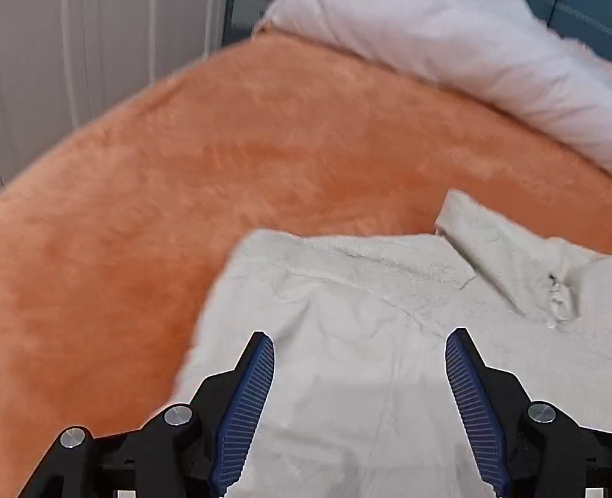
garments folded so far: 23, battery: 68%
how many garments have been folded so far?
23 garments have been folded so far.

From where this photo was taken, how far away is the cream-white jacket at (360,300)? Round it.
12 inches.

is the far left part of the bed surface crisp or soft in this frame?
Soft, a bit blurry.

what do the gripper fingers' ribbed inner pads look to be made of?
They look like a flexible rubber or soft plastic.

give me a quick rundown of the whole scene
A cream garment with a collar is laid out on an orange, plush-looking bed cover, with a puffy white bundle of bedding behind it. Two black gripper fingers with blue ribbed pads reach in from the bottom. There's a pale grooved panel at the upper left.

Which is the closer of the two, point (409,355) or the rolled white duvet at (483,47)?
Point (409,355).

